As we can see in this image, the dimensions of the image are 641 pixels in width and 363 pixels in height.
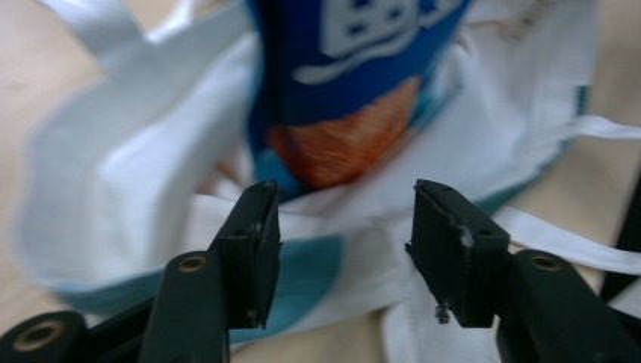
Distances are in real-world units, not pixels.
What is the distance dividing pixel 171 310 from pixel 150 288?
6.8 centimetres

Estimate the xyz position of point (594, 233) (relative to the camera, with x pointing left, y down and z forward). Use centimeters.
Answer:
(-19.4, 3.7, 23.1)

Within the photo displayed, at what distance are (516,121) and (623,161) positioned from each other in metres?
0.11

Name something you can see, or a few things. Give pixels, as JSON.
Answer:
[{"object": "white fabric", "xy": [136, 182]}]

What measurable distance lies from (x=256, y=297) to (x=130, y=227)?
98 millimetres

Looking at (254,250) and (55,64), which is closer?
(254,250)

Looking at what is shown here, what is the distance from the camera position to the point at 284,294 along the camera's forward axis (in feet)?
0.56

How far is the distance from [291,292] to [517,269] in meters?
0.13

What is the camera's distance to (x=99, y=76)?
9.40 inches

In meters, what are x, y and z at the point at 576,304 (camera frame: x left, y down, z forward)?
(-0.044, 0.021, 0.055)

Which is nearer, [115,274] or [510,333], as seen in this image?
[510,333]

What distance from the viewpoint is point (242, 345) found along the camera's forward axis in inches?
6.74

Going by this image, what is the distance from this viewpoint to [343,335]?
181mm

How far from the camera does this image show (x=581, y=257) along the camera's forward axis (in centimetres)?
21.5

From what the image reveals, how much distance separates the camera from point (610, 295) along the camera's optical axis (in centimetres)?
20.9

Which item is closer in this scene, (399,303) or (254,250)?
(254,250)

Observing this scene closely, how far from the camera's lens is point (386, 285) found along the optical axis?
0.603ft

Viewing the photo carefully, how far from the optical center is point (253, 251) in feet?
0.24
